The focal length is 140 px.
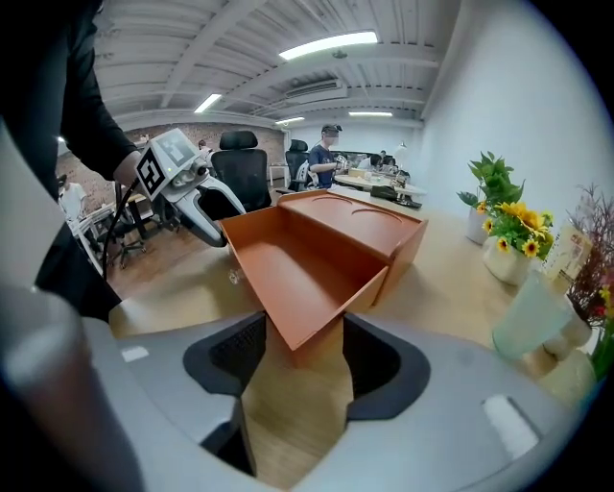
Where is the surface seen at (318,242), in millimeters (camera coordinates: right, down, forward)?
(18, -1, 228)

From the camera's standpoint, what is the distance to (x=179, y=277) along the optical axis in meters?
0.204

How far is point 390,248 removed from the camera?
149 mm

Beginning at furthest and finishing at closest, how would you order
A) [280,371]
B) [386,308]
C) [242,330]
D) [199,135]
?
[199,135] > [386,308] > [280,371] > [242,330]

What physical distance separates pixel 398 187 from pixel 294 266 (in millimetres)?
1359

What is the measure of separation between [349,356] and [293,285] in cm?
12.0

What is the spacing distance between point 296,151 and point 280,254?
2.280 m

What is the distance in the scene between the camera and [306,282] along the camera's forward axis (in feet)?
0.616

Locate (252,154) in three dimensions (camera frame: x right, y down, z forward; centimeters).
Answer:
(-52.5, -84.6, 120.5)

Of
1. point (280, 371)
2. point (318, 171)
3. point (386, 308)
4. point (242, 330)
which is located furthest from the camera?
point (318, 171)

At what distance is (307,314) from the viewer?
0.152 metres

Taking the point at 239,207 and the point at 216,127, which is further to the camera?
the point at 216,127

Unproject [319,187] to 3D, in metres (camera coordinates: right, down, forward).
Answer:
(0.162, -0.736, 1.854)

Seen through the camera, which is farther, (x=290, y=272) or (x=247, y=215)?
(x=247, y=215)

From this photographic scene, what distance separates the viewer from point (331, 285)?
0.181 metres

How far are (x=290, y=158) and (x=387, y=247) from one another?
2305 mm

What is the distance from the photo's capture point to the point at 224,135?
990mm

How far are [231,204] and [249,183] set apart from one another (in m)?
1.172

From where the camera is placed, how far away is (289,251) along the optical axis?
0.252 metres

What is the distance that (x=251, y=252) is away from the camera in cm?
25.5

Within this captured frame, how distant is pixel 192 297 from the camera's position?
0.572 feet

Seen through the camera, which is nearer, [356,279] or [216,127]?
[356,279]

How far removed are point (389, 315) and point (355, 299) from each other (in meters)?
0.096
